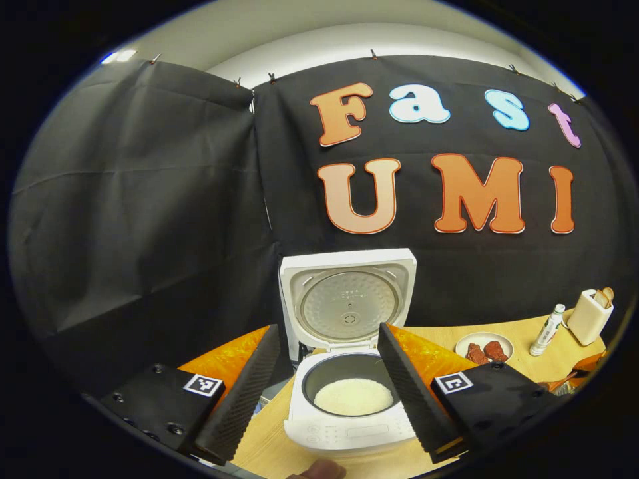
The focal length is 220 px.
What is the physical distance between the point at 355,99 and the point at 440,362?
95.5 centimetres

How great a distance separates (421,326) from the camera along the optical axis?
0.722 m

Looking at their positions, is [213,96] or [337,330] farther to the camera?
[213,96]

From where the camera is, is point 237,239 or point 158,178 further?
point 237,239

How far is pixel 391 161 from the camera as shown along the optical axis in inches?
26.56

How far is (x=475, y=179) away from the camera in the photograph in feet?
1.714

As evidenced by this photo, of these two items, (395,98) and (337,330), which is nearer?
(337,330)

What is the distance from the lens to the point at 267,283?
39.06 inches

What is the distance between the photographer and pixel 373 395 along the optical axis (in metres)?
0.347

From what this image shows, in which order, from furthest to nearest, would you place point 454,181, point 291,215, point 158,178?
point 291,215 > point 454,181 > point 158,178

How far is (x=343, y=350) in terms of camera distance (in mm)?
418

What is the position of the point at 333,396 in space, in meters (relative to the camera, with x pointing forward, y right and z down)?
(0.350, 0.028, 0.398)

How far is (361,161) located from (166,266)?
30.59 inches

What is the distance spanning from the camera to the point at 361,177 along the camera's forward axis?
2.489 feet

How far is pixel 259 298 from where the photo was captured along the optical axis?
0.925 meters

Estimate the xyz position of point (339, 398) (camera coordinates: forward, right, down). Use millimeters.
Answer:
(345, 42, 401)

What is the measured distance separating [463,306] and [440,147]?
2.126ft

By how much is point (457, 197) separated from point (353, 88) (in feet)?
2.182

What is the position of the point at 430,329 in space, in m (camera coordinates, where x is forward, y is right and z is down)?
(0.634, 0.405, 0.373)

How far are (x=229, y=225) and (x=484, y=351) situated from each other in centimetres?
103.8

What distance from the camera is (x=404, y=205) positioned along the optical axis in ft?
2.253

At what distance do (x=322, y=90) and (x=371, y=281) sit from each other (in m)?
0.964

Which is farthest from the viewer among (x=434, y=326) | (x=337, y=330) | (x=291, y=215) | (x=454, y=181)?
(x=291, y=215)
